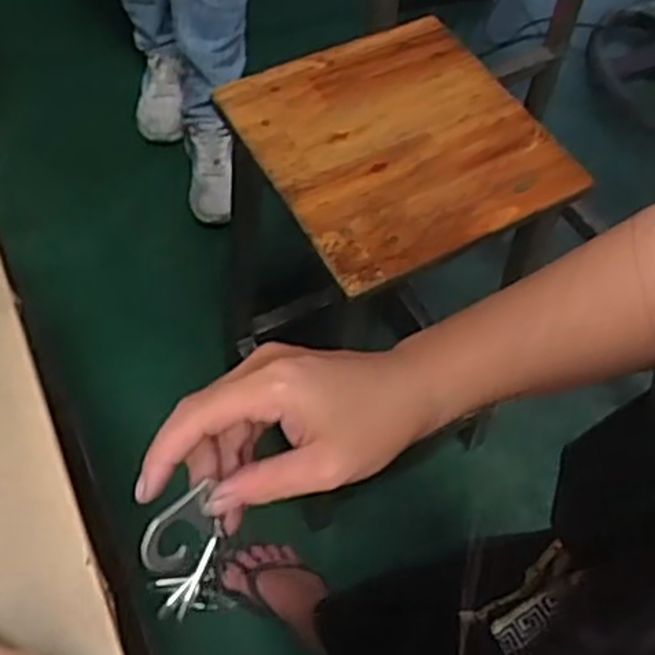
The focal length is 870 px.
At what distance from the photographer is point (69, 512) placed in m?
0.509

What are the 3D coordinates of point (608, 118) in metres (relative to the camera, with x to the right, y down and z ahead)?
(0.692, -0.513, 2.108)

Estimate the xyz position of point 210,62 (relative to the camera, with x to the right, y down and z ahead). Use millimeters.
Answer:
(-222, -505, 1635)

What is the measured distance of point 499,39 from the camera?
2245 mm

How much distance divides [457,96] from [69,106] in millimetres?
1096

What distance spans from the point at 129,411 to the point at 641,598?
1002mm

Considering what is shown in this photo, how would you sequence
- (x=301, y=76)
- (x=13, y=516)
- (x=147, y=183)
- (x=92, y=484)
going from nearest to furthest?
1. (x=13, y=516)
2. (x=301, y=76)
3. (x=92, y=484)
4. (x=147, y=183)

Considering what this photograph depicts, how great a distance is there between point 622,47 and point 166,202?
1231 mm

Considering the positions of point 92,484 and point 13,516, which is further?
point 92,484

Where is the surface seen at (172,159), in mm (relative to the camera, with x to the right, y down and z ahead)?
(-318, -344, 1769)

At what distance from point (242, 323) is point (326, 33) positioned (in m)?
1.114

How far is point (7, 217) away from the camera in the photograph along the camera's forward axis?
151.9 centimetres

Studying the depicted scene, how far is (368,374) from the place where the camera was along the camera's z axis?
39.2 centimetres

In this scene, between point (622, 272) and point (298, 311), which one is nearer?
point (622, 272)

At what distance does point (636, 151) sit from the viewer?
7.045 feet

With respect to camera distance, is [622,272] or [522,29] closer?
[622,272]

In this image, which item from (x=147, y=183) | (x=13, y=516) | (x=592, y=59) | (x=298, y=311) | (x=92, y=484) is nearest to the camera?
(x=13, y=516)

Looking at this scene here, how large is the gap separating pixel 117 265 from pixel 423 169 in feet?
2.593

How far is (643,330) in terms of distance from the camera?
0.436 meters

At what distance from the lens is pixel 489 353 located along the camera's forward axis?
419mm

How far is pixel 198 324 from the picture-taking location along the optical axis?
145.9 centimetres

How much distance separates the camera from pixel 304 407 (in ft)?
1.208

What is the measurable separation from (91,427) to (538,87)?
0.964m
